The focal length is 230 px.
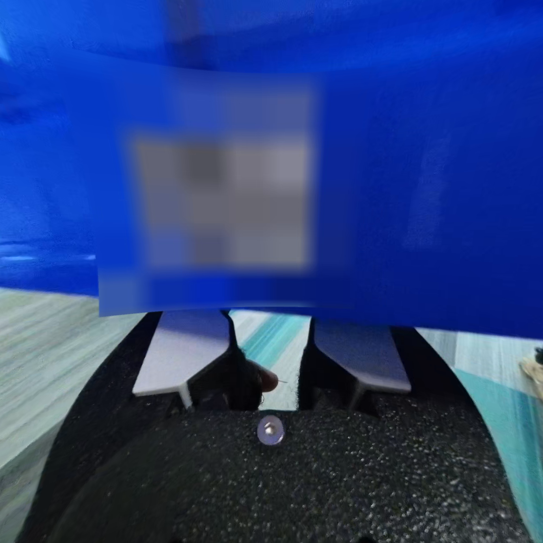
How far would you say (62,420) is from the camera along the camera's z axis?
139.5 centimetres

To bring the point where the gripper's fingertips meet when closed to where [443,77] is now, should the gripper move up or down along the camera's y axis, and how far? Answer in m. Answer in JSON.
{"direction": "up", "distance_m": 0.033}

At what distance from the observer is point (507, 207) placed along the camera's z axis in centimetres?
5.3

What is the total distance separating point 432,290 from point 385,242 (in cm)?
2.3

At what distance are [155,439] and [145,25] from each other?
0.079m

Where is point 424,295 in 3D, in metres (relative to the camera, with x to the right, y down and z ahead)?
(0.040, 0.006, 0.060)

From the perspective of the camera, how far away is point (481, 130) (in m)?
0.051

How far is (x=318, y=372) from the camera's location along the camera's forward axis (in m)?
0.073

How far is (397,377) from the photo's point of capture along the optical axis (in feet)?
0.209

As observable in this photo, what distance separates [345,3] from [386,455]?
81 mm

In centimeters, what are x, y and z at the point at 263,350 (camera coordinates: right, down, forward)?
(-5.9, 56.1, 161.7)

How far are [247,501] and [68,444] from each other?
4.3cm

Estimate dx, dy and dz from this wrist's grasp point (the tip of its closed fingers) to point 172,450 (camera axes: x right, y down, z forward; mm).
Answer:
(-20, 45, -98)

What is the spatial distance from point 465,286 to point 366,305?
0.091 feet

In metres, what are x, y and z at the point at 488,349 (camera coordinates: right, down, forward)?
(1.313, 0.470, 1.378)

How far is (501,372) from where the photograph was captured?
1.258 m

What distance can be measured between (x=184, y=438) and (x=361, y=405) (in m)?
0.050

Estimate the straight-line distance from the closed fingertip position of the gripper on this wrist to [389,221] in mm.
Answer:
98

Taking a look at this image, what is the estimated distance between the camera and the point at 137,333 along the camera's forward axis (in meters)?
0.080

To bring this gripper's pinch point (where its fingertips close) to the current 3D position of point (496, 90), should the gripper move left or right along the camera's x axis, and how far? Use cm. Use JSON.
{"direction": "right", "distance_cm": 4.7}

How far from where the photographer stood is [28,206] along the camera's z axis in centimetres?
6.7

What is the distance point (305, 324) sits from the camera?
1766 millimetres
